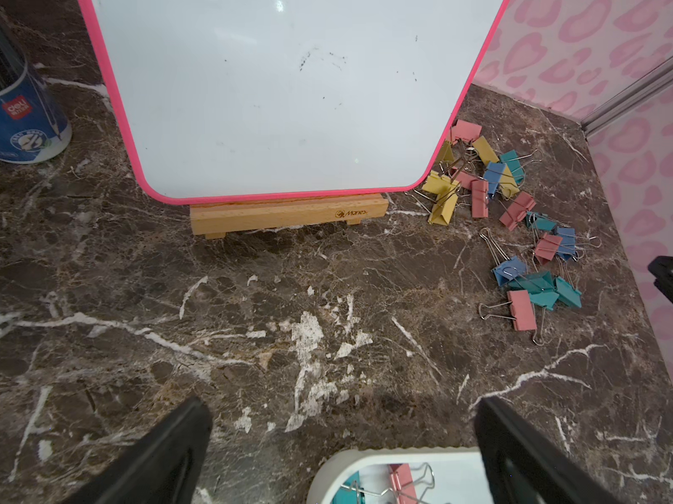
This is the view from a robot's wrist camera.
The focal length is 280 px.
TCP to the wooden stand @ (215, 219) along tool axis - 0.16 m
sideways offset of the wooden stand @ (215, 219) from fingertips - Left by 0.11 m
